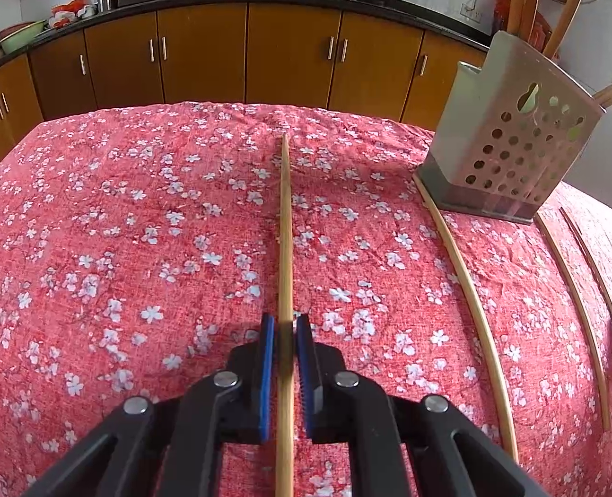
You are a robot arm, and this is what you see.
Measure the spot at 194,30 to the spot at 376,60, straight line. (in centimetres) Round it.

78 cm

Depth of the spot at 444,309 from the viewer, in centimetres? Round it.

15 cm

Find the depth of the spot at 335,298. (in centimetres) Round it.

14 cm

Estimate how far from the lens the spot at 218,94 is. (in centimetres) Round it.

112 cm

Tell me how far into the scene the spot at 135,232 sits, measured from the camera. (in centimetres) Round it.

15 cm

